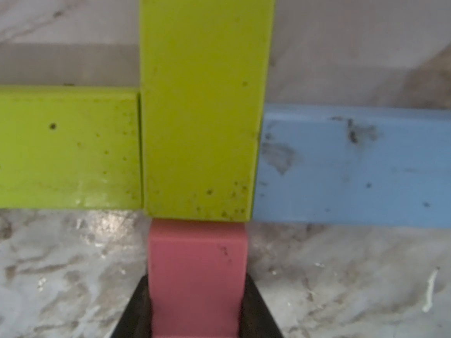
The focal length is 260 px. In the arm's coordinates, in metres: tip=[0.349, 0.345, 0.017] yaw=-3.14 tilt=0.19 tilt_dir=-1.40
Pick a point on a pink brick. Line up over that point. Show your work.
Pink brick: pixel (197, 256)
Where the gripper would land: (198, 289)
Offset right in the picture ≈ 0.000 m
Offset up in the picture ≈ 0.025 m
Picture right, in the arm's axes = (cos(yaw), sin(yaw)) = (cos(-3.14), sin(-3.14)) = (-1.000, -0.002)
Picture up, in the arm's axes = (-sin(yaw), cos(yaw)) = (0.002, -1.000)
Move = offset right × picture right + offset up × picture up = 0.000 × (-1.000, -0.002) + 0.025 × (0.002, -1.000) = (0.000, -0.025) m
Goal = tip + move = (0.349, 0.345) + (0.000, -0.025) = (0.349, 0.320) m
Distance to move = √(0.000² + (-0.025)²) = 0.025 m
Already lined up (within 0.02 m)? 0.025 ≥ 0.02, so no
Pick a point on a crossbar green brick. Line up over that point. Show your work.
Crossbar green brick: pixel (19, 147)
Where the gripper would land: (198, 289)
Offset right in the picture ≈ -0.045 m
Offset up in the picture ≈ 0.055 m
Picture right, in the arm's axes = (cos(yaw), sin(yaw)) = (cos(-3.14), sin(-3.14)) = (-1.000, -0.002)
Picture up, in the arm's axes = (-sin(yaw), cos(yaw)) = (0.002, -1.000)
Move = offset right × picture right + offset up × picture up = -0.045 × (-1.000, -0.002) + 0.055 × (0.002, -1.000) = (0.045, -0.055) m
Goal = tip + move = (0.349, 0.345) + (0.045, -0.055) = (0.394, 0.290) m
Distance to move = √(0.045² + (-0.055)²) = 0.071 m
Already lined up (within 0.02 m)? 0.071 ≥ 0.02, so no
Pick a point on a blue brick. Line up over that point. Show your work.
Blue brick: pixel (374, 167)
Where the gripper would land: (198, 289)
Offset right in the picture ≈ 0.045 m
Offset up in the picture ≈ 0.051 m
Picture right, in the arm's axes = (cos(yaw), sin(yaw)) = (cos(-3.14), sin(-3.14)) = (-1.000, -0.002)
Picture up, in the arm's axes = (-sin(yaw), cos(yaw)) = (0.002, -1.000)
Move = offset right × picture right + offset up × picture up = 0.045 × (-1.000, -0.002) + 0.051 × (0.002, -1.000) = (-0.045, -0.051) m
Goal = tip + move = (0.349, 0.345) + (-0.045, -0.051) = (0.304, 0.294) m
Distance to move = √((-0.045)² + (-0.051)²) = 0.068 m
Already lined up (within 0.02 m)? 0.068 ≥ 0.02, so no
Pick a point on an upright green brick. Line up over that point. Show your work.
Upright green brick: pixel (206, 83)
Where the gripper would land: (198, 289)
Offset right in the picture ≈ 0.002 m
Offset up in the picture ≈ 0.070 m
Picture right, in the arm's axes = (cos(yaw), sin(yaw)) = (cos(-3.14), sin(-3.14)) = (-1.000, -0.002)
Picture up, in the arm's axes = (-sin(yaw), cos(yaw)) = (0.002, -1.000)
Move = offset right × picture right + offset up × picture up = 0.002 × (-1.000, -0.002) + 0.070 × (0.002, -1.000) = (-0.002, -0.070) m
Goal = tip + move = (0.349, 0.345) + (-0.002, -0.070) = (0.347, 0.275) m
Distance to move = √((-0.002)² + (-0.070)²) = 0.070 m
Already lined up (within 0.02 m)? 0.070 ≥ 0.02, so no
